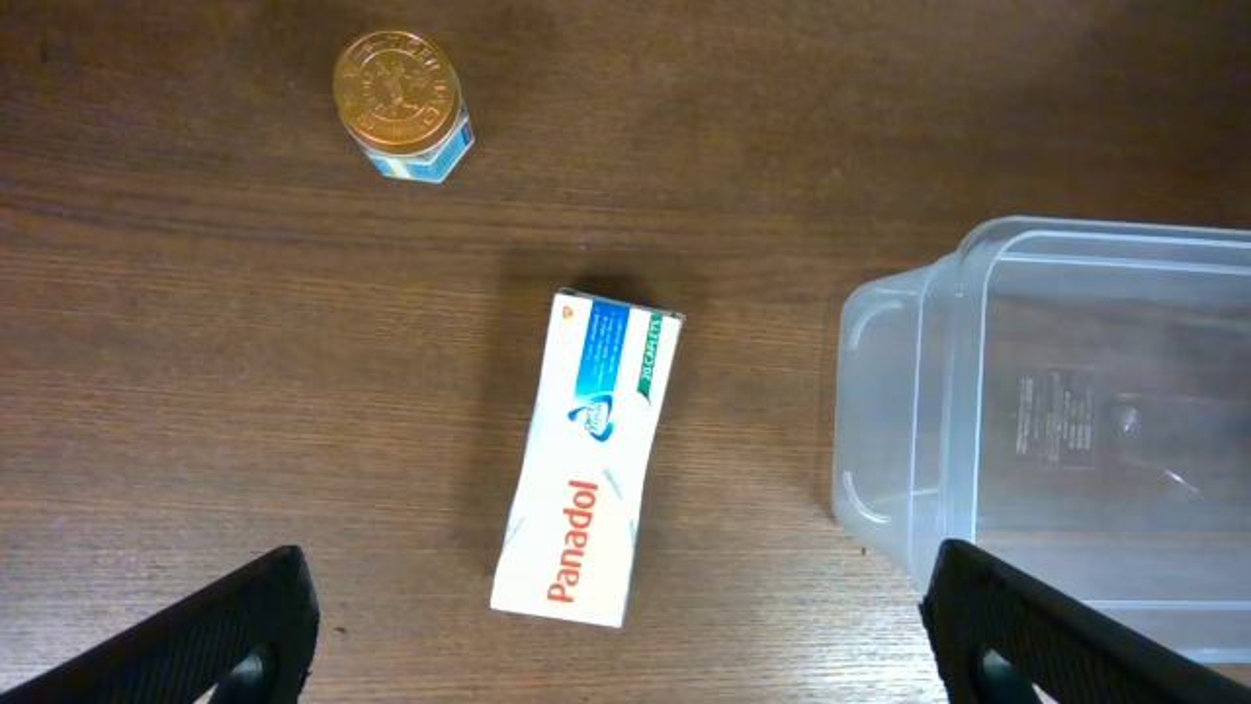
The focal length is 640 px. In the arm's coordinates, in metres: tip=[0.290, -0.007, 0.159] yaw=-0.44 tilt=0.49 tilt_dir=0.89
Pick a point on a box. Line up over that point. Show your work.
Box: at (593, 456)
Going straight down, the gripper lands at: (576, 452)
Gap right in the picture ≈ 0.006 m
Gap up in the picture ≈ -0.001 m
Picture right, in the arm's axes = (cos(yaw), sin(yaw)) = (cos(-0.44), sin(-0.44)) = (0.905, -0.426)
Picture up, in the arm's axes = (-sin(yaw), cos(yaw)) = (0.426, 0.905)
Move = gap right * picture right + gap up * picture up = 0.006 * (0.905, -0.426) + (-0.001) * (0.426, 0.905) = (0.005, -0.003) m
New position = tip + move = (0.290, -0.007) + (0.005, -0.003) = (0.295, -0.010) m
Length of the move = sqrt(0.005^2 + (-0.003)^2) = 0.006 m
Already lined up (within 0.02 m)? 0.006 < 0.02, so yes
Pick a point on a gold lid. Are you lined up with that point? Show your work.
Gold lid: at (401, 102)
Going straight down, the gripper lands at: (576, 452)
Gap right in the picture ≈ -0.060 m
Gap up in the picture ≈ 0.118 m
Picture right, in the arm's axes = (cos(yaw), sin(yaw)) = (cos(-0.44), sin(-0.44)) = (0.905, -0.426)
Picture up, in the arm's axes = (-sin(yaw), cos(yaw)) = (0.426, 0.905)
Move = gap right * picture right + gap up * picture up = -0.060 * (0.905, -0.426) + 0.118 * (0.426, 0.905) = (-0.004, 0.132) m
New position = tip + move = (0.290, -0.007) + (-0.004, 0.132) = (0.286, 0.125) m
Length of the move = sqrt((-0.004)^2 + 0.132^2) = 0.132 m
Lined up (within 0.02 m)? 0.132 >= 0.02, so no
